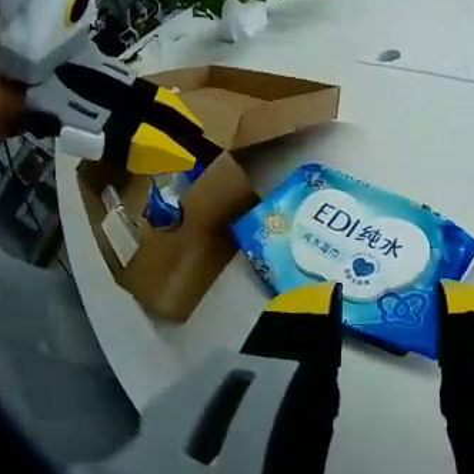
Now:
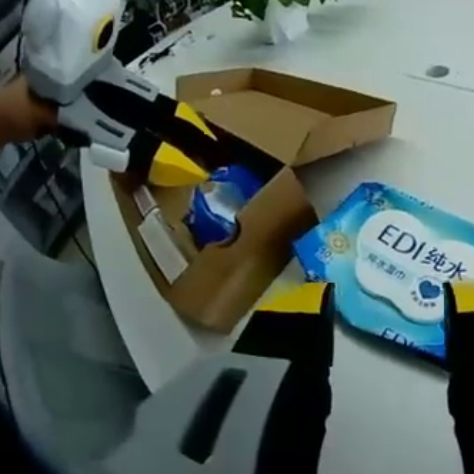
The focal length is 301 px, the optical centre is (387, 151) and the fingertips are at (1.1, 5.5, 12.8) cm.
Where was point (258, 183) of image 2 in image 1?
[200, 169]
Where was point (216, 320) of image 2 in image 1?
[170, 308]
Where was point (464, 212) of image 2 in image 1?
[401, 188]
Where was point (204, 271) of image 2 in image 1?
[155, 258]
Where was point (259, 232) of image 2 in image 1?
[201, 216]
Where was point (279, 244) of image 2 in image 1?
[221, 228]
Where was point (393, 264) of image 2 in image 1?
[327, 242]
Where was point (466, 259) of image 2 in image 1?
[402, 235]
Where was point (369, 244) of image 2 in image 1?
[304, 224]
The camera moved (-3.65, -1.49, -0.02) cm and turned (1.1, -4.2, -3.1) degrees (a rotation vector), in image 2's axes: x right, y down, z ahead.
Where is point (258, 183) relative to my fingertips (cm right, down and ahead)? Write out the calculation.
In image 1: (200, 169)
Lens distortion: too large to triangulate
Depth by eye ≈ 27.6 cm
Right of the camera ≈ -12.6 cm
Down from the camera ≈ 3.1 cm
Offset = (right, down, depth) − fingertips = (-12.6, 3.1, 27.6) − (1.1, 5.5, 12.8) = (-13.7, -2.4, 14.8) cm
Would the fingertips close on that exact spot? no
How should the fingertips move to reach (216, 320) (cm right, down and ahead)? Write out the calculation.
In image 1: (170, 308)
Lens distortion: too large to triangulate
Depth by eye ≈ 19.6 cm
Right of the camera ≈ -14.5 cm
Down from the camera ≈ 14.4 cm
Offset = (right, down, depth) − fingertips = (-14.5, 14.4, 19.6) − (1.1, 5.5, 12.8) = (-15.6, 8.9, 6.8) cm
Would the fingertips close on that exact spot? no
